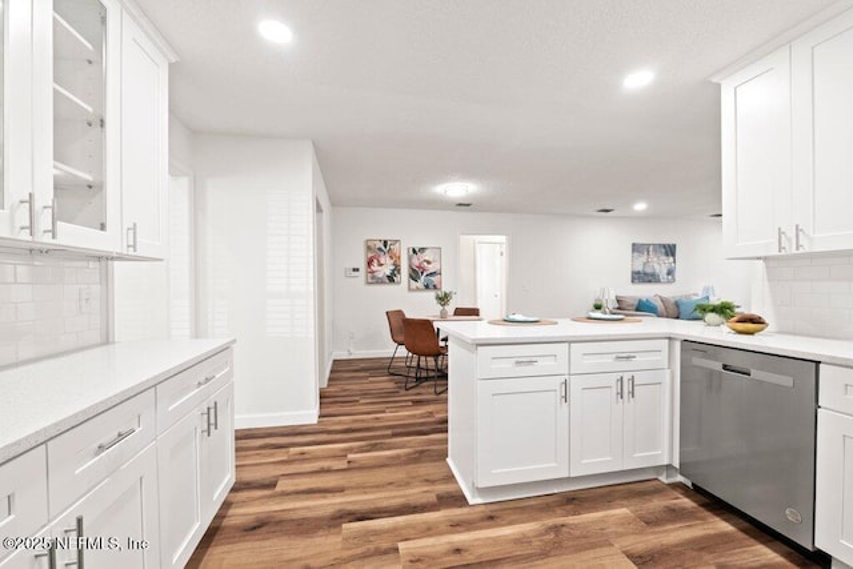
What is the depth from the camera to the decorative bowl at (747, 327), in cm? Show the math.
Edge pixels: (726, 325), (767, 327)
Physical size parallel to the image plane ≈ 22.3 cm
Size in pixels = √((767 − 726)² + (327 − 325)²) = 41 px
Focal length ≈ 360 px
Depth = focal length × physical size ÷ size in pixels = 360 × 22.3 ÷ 41 = 195.8 cm
